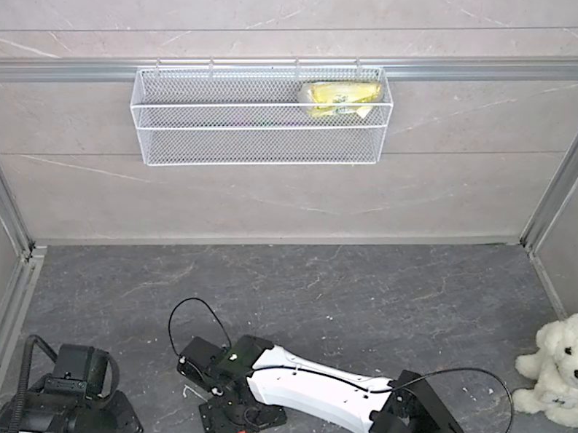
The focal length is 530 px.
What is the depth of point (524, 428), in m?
0.944
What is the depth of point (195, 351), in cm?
77.1
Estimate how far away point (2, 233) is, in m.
1.203
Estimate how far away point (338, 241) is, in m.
1.262
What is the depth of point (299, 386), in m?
0.631
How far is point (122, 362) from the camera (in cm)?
103.2
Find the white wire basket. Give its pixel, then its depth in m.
(300, 119), 0.908 m
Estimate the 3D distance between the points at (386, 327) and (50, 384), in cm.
68.8
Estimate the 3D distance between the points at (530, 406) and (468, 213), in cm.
46.6
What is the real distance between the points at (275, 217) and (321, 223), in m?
0.111
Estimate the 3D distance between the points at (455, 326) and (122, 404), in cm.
69.8
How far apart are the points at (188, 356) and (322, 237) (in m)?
0.601
